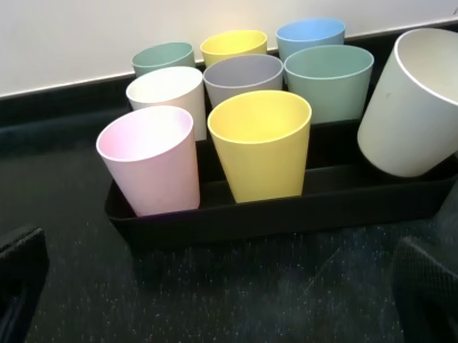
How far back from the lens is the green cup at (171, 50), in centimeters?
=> About 50.2 cm from the camera.
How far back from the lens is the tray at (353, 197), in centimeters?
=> About 25.5 cm from the camera.
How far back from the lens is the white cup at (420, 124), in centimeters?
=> About 22.2 cm from the camera.
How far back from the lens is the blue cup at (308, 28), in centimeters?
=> About 41.4 cm from the camera.
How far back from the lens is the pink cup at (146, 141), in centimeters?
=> About 31.1 cm from the camera.
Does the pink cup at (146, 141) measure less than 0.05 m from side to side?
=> no
